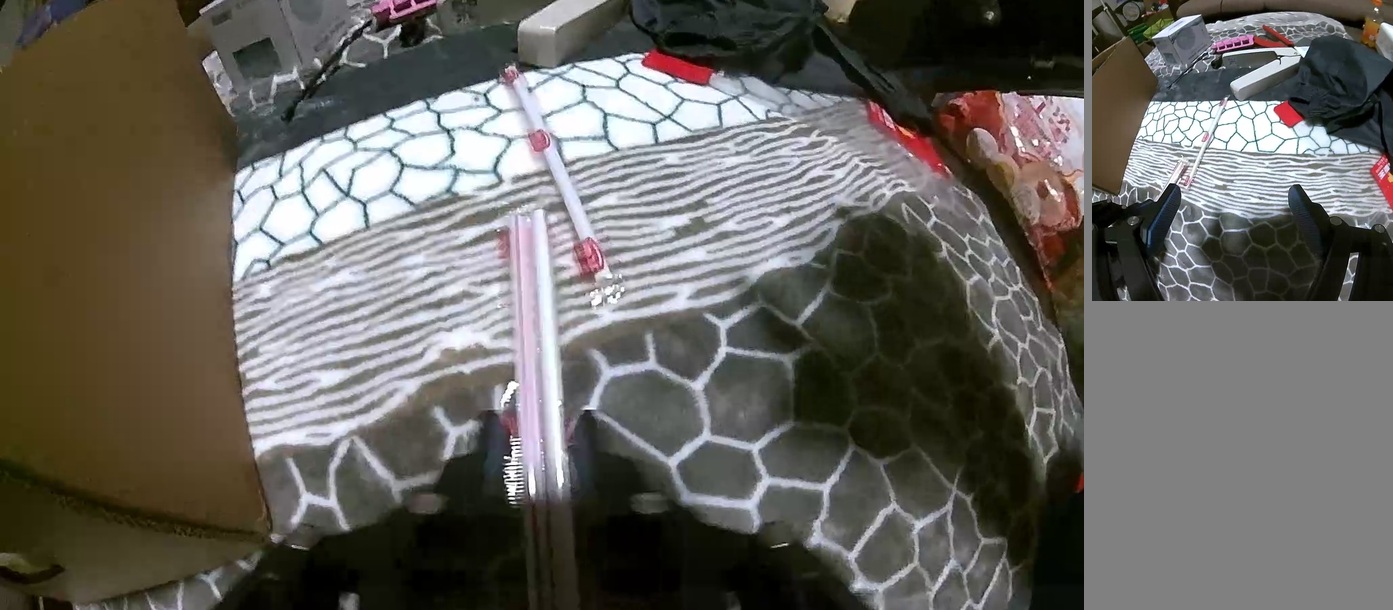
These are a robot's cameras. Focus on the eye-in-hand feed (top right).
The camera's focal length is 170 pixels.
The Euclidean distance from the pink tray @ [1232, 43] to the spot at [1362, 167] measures 36.9cm.
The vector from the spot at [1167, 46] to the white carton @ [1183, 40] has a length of 4.1cm.
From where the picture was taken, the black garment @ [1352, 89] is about 18.7cm away.
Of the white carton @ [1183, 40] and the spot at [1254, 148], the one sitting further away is the white carton @ [1183, 40].
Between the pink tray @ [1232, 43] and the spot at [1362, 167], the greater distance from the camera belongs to the pink tray @ [1232, 43].
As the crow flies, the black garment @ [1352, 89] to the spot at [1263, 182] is 17.9cm.
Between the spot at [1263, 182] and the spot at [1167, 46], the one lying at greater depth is the spot at [1167, 46].
